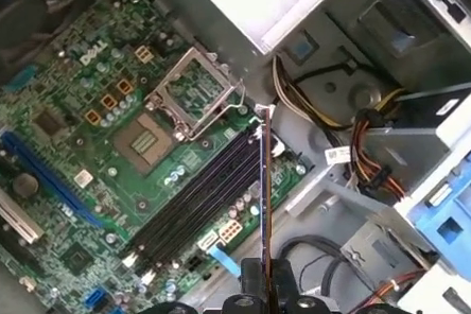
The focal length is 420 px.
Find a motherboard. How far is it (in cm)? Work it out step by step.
Pixel: (103, 177)
Opposite edges: (12, 272), (227, 69)
Apparent span = sqrt((227 - 12)^2 + (272 - 69)^2) = 296 px
True span ≈ 24.9 cm
Depth = focal length * true span / apparent span = 420 * 24.9 / 296 = 35.3 cm
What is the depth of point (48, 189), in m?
0.35
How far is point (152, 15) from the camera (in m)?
0.35
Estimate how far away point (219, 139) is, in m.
0.36
